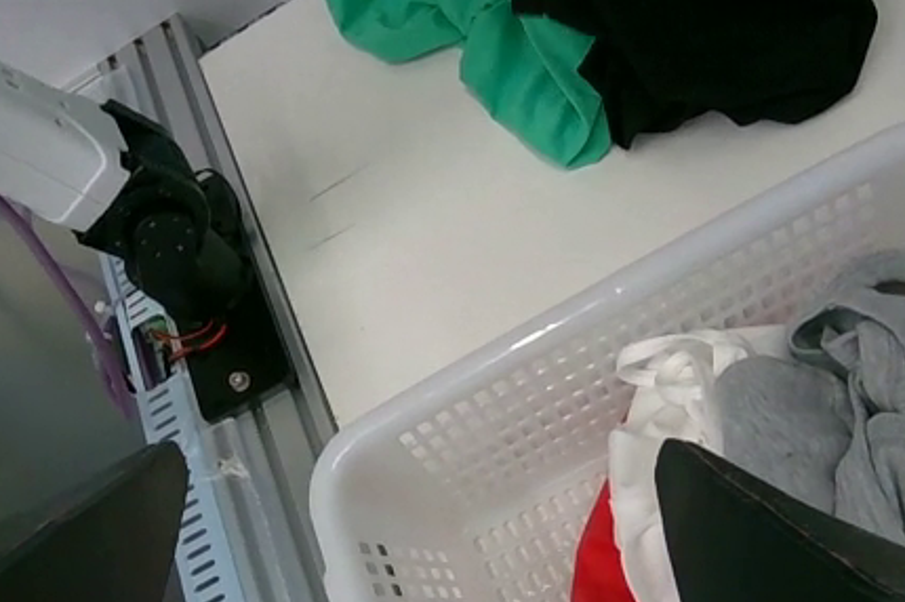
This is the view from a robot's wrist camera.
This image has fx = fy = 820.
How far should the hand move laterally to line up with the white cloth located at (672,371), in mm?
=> right 114mm
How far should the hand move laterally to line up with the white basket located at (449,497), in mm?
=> right 14mm
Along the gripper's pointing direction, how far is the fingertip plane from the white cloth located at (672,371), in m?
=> about 0.155m
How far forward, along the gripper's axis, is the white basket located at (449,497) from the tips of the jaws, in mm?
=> about 144mm
